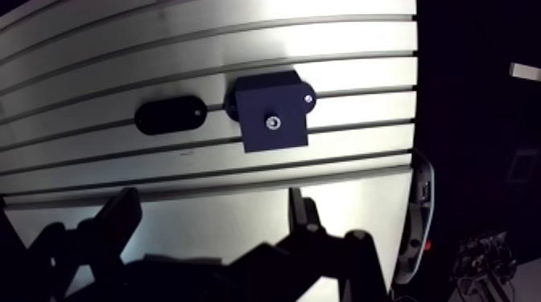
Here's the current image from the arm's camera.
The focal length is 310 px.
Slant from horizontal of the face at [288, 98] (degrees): 1
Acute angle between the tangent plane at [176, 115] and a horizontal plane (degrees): 22
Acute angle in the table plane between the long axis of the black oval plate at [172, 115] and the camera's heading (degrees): 88
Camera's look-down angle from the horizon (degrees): 63
